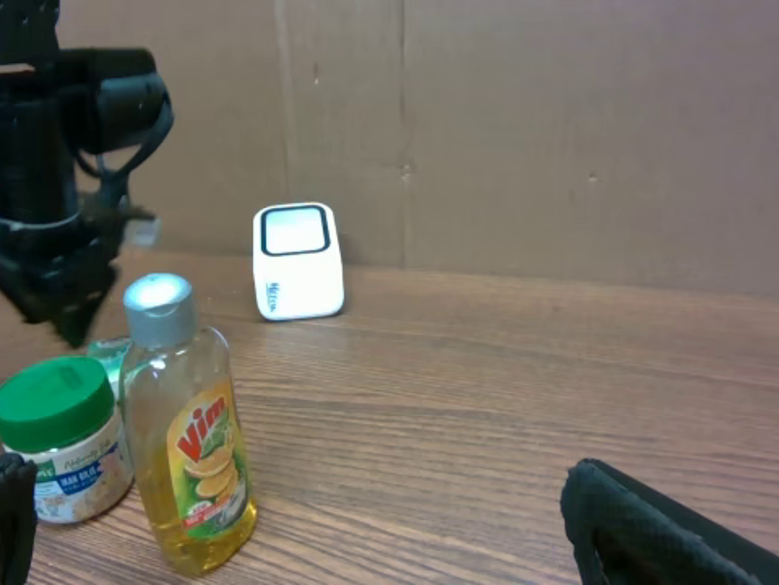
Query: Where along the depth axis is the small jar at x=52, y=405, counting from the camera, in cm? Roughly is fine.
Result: 30 centimetres.
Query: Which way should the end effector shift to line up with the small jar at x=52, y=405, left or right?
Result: Left.
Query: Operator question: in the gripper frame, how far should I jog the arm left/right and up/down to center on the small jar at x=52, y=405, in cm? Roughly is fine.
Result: Left 15 centimetres, down 11 centimetres.
